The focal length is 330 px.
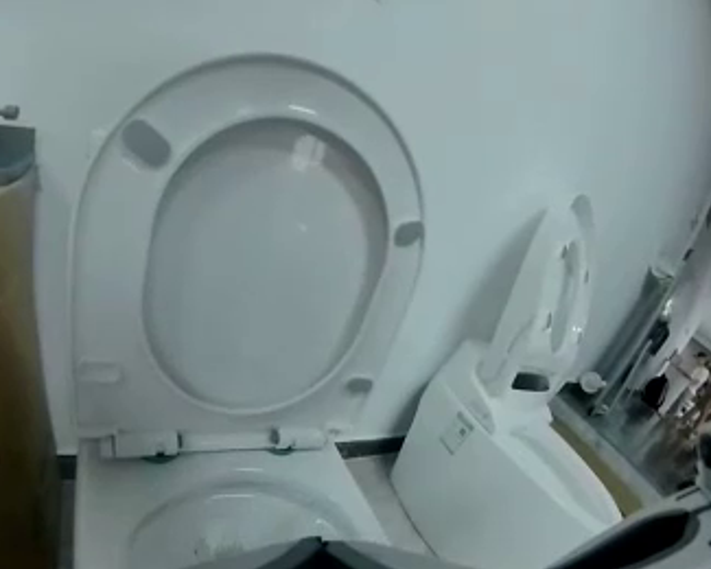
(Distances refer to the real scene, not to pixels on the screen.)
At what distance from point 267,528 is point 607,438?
6.445 ft

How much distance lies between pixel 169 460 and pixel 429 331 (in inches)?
28.45

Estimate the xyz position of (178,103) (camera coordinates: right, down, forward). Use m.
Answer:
(-0.129, -0.147, 0.232)

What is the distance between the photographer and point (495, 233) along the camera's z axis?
0.859 m

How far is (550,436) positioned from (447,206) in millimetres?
771

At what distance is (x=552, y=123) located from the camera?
2.637 feet

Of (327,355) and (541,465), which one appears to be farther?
(541,465)

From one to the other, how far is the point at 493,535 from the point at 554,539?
15.8cm

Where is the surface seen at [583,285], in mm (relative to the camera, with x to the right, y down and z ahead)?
(684, -28, 935)

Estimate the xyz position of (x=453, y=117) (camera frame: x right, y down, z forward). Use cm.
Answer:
(19.7, -33.8, 66.1)

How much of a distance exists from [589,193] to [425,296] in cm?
71.3

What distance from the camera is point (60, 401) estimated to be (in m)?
0.449

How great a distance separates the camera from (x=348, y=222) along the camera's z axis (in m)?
0.361

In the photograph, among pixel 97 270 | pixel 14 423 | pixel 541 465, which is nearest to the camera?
pixel 97 270

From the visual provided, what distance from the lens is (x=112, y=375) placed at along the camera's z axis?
9.78 inches

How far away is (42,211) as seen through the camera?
1.198ft

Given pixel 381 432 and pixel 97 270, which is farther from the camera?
pixel 381 432

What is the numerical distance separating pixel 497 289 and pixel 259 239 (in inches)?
32.55

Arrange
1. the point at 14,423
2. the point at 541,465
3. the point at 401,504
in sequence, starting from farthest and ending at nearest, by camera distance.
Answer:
the point at 401,504 → the point at 541,465 → the point at 14,423

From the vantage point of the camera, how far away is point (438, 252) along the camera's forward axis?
0.789 metres

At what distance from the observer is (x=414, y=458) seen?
0.887 metres

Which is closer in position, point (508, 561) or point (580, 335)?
point (508, 561)

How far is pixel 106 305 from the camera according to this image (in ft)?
0.766
